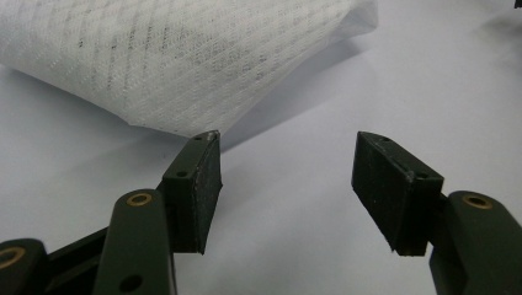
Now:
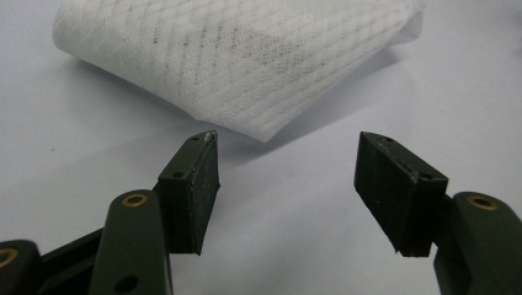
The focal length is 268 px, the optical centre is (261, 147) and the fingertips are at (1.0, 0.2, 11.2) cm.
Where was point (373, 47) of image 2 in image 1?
[315, 39]
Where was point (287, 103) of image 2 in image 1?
[228, 103]
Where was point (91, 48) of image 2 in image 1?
[15, 55]
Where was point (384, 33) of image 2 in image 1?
[325, 25]
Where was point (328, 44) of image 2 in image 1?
[265, 39]
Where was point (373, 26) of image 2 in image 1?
[312, 18]
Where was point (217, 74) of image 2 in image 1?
[148, 77]
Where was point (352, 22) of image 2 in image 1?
[290, 15]
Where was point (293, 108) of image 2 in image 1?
[236, 107]
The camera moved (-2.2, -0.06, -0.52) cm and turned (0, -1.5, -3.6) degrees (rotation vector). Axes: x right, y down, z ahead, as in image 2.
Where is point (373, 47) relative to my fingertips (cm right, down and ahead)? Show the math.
Same point in image 1: (315, 39)
Lens distortion: small
Without the rotation = (315, 39) rotated by (0, 1.5, 3.6) degrees = (329, 42)
Disparity in x = 329 − 373 = -44 px
Pixels from centre = 329 − 261 = 68 px
Depth = (focal length × move right − pixels from centre × move ahead) / disparity = (268 × (-2.2) − 68 × (-0.52)) / (-44) = (-589.6 − (-35.36)) / (-44) = -554.24 / (-44) = 12.6 cm
Right of the camera = (x − centre x) × depth / focal length = (373 − 261) × 12.6 / 268 = 5.3 cm
Down from the camera = (y − centre y) × depth / focal length = (47 − 147) × 12.6 / 268 = -4.7 cm
Offset = (right, down, depth) − fingertips = (5.3, -4.7, 12.6) − (1.0, 0.2, 11.2) = (4.3, -4.9, 1.4) cm
Between the fingers? no
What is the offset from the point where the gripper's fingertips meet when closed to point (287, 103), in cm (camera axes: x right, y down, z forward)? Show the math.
Same point in image 1: (228, 103)
Lens distortion: small
Without the rotation = (228, 103) rotated by (0, 1.5, 3.6) degrees = (238, 101)
Disparity in x = 238 − 287 = -49 px
Pixels from centre = 238 − 261 = -23 px
Depth = (focal length × move right − pixels from centre × move ahead) / disparity = (268 × (-2.2) − (-23) × (-0.52)) / (-49) = (-589.6 − 11.96) / (-49) = -601.56 / (-49) = 12.3 cm
Right of the camera = (x − centre x) × depth / focal length = (287 − 261) × 12.3 / 268 = 1.2 cm
Down from the camera = (y − centre y) × depth / focal length = (103 − 147) × 12.3 / 268 = -2.0 cm
Offset = (right, down, depth) − fingertips = (1.2, -2.0, 12.3) − (1.0, 0.2, 11.2) = (0.2, -2.2, 1.1) cm
Between the fingers? no
